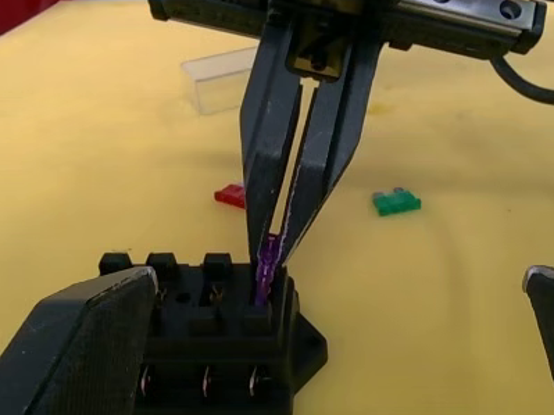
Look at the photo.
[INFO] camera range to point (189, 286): 16.6 centimetres
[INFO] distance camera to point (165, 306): 16.0 centimetres
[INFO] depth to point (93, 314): 7.4 centimetres
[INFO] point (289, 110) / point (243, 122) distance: 1.4 centimetres
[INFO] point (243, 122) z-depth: 16.0 centimetres
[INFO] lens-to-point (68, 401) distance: 6.5 centimetres
